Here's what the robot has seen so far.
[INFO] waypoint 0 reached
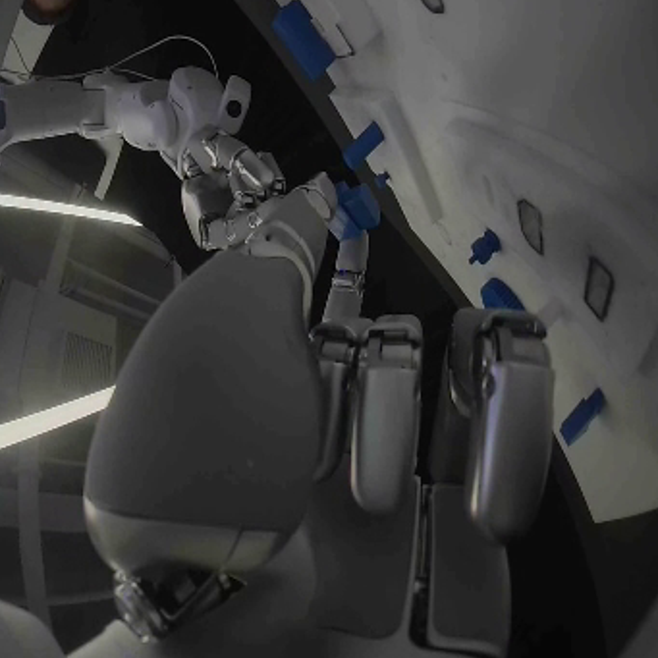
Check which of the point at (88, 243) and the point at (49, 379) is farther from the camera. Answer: the point at (88, 243)
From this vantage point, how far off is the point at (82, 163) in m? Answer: 0.74 metres
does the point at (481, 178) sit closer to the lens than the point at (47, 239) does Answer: yes
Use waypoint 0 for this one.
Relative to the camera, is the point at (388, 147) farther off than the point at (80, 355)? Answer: no
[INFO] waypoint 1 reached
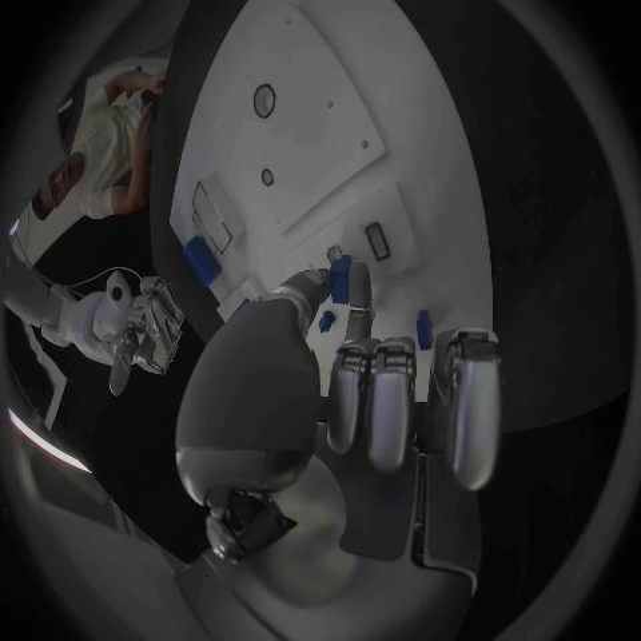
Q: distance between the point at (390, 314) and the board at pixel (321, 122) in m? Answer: 0.14 metres
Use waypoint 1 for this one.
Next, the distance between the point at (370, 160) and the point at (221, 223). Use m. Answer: 0.16 metres
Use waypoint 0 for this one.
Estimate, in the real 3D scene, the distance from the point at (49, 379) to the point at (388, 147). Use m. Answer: 2.48 metres
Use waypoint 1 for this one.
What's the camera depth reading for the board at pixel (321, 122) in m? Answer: 0.09 metres
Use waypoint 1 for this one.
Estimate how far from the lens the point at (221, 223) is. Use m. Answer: 0.17 metres
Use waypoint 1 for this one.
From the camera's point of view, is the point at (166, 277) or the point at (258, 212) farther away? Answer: the point at (166, 277)
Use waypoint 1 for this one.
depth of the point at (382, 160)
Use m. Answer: 0.10 metres
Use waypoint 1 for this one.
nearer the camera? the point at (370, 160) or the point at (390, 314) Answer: the point at (370, 160)
